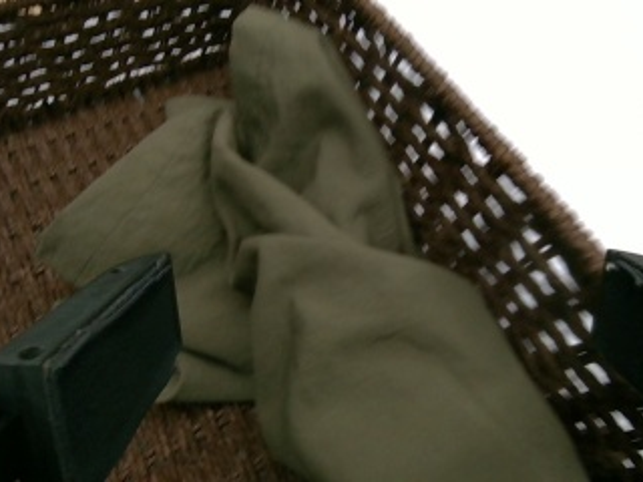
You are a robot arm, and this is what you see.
> Verify: the olive cloth at (356, 332) has smaller depth from the camera than the spot at pixel (334, 179). (yes/no)
Yes
> How far is the spot at pixel (455, 314) from me, looking through this camera, in cm? A rough figure will do.
13 centimeters
> How far apart, point to point, are the spot at pixel (296, 91) and the olive cloth at (356, 332), in cm? A rough figure will do.
9 centimeters
> In terms of distance from the camera, does the spot at pixel (31, 256) exceed the spot at pixel (637, 408)? (yes/no)
Yes
> Tell me the distance from the camera to the spot at pixel (31, 246). In cm, please. A rough figure will do.
22 centimeters
> Camera distance of the spot at pixel (463, 374), in cm? A rough figure will do.
13 centimeters
> Depth estimate for the spot at pixel (296, 91), please. In cm, please. A rough figure will do.
16 centimeters
> What is the distance between the spot at pixel (455, 314) and the spot at pixel (334, 179), measured point to point, in cm? A rough figure will do.
7 centimeters
